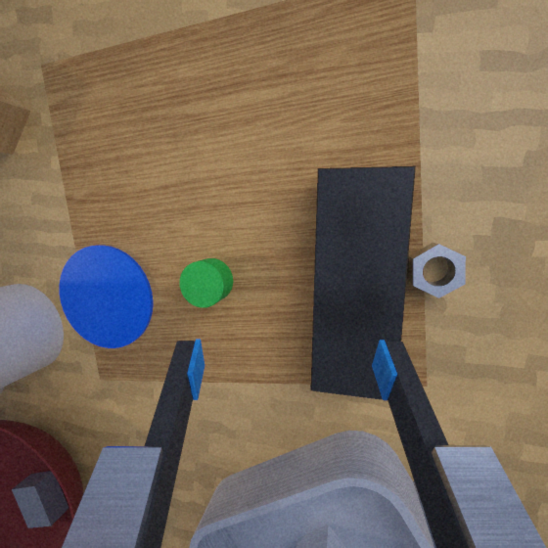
<question>which one is more distant the cylinder at [205, 282] or the coaster at [106, 296]
Use a full sentence.</question>
<answer>Of the cylinder at [205, 282] and the coaster at [106, 296], the one farther from the camera is the coaster.</answer>
<question>How long would a straight line from the block at [358, 273] to the coaster at [106, 296] be, in centimeters? Use a full sentence.</question>
<answer>Going straight from the block at [358, 273] to the coaster at [106, 296] covers 22.7cm.</answer>
<question>Camera-to-block at [358, 273] range, in centimeters? Use a full sentence.</question>
<answer>The estimated depth of the block at [358, 273] from the camera is 20.4cm.</answer>
<question>Say how far the bowl at [22, 468] is from the nut at [450, 277]. Give it in centimeters. Use a full sentence.</question>
<answer>A string stretched from the bowl at [22, 468] to the nut at [450, 277] would measure 47.4cm.</answer>
<question>How far does the bowl at [22, 468] lie from the point of view of this shot, in centimeters? Use a full sentence.</question>
<answer>The estimated depth of the bowl at [22, 468] from the camera is 35.7cm.</answer>
<question>Does the nut at [450, 277] or the spot at pixel [302, 524] sit farther from the camera? Use a full sentence.</question>
<answer>In this photo, of the nut at [450, 277] and the spot at pixel [302, 524], the more distant one is the spot at pixel [302, 524].</answer>
<question>How far does the spot at pixel [192, 298] lie from the point of view of this shot, in centimeters? Use a full sentence.</question>
<answer>The picture puts the spot at pixel [192, 298] at a depth of 25.3cm.</answer>
